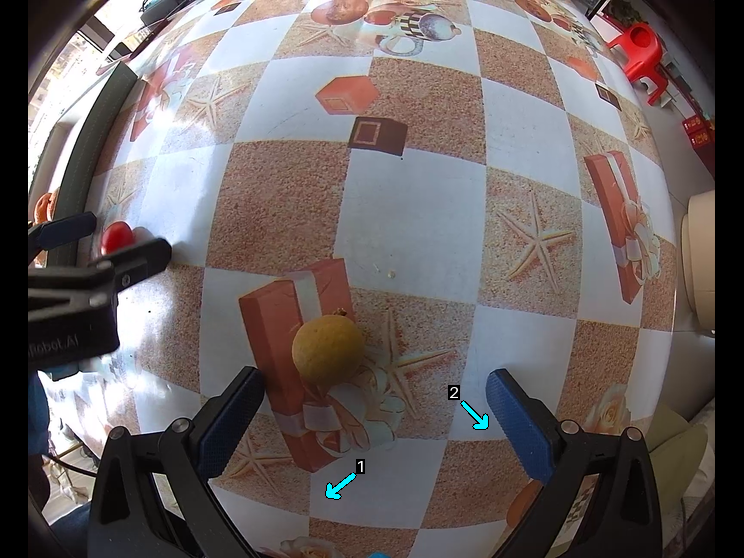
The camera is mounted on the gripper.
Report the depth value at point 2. approx. 12.6 cm
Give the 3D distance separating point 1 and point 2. approx. 10.3 cm
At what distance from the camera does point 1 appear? approx. 12.6 cm
